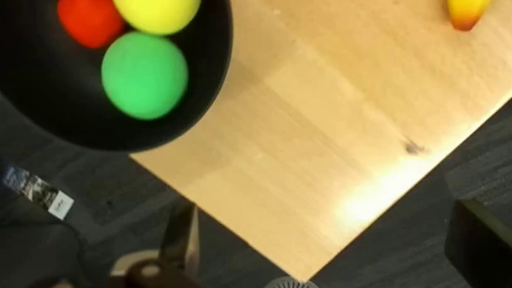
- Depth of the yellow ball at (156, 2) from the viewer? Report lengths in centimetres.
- 28.8 cm or so.
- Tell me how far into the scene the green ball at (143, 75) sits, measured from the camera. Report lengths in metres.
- Depth: 0.309 m.
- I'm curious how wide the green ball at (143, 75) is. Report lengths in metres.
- It's about 0.060 m across.
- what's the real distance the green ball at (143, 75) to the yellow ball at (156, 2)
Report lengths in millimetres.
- Around 47 mm.
